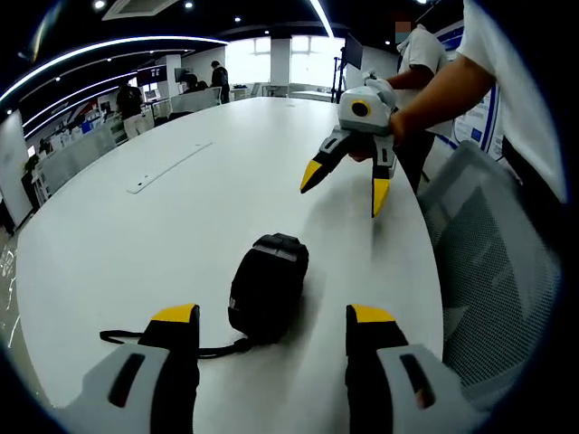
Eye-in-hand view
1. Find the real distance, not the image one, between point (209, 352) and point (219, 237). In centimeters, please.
I'd say 15.0 centimeters.
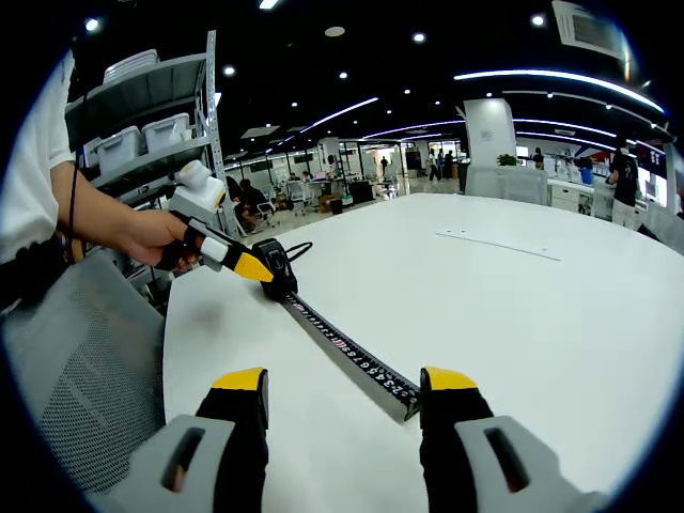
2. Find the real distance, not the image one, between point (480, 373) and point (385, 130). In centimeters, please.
I'd say 617.2 centimeters.
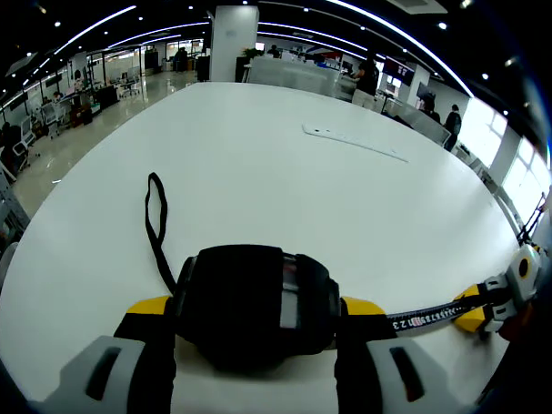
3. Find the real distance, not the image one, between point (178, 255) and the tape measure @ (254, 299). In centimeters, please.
I'd say 11.7 centimeters.
